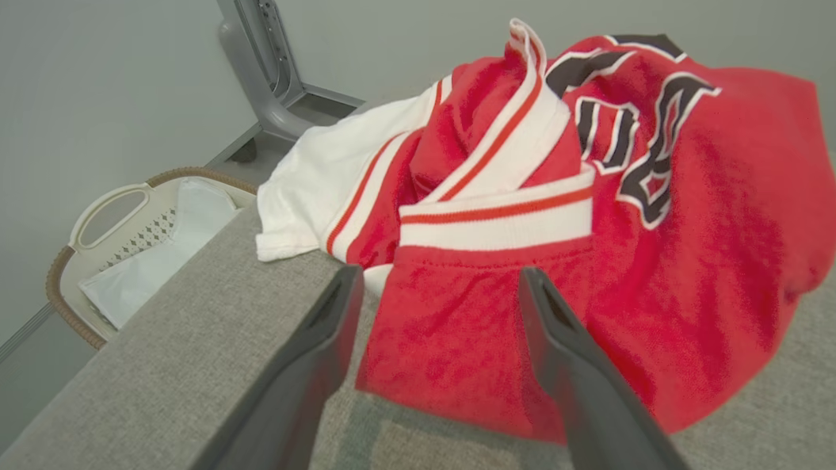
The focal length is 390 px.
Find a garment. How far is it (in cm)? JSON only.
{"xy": [616, 166], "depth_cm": 13.5}
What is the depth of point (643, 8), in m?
0.42
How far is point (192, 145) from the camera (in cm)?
57.8
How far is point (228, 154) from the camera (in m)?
0.65
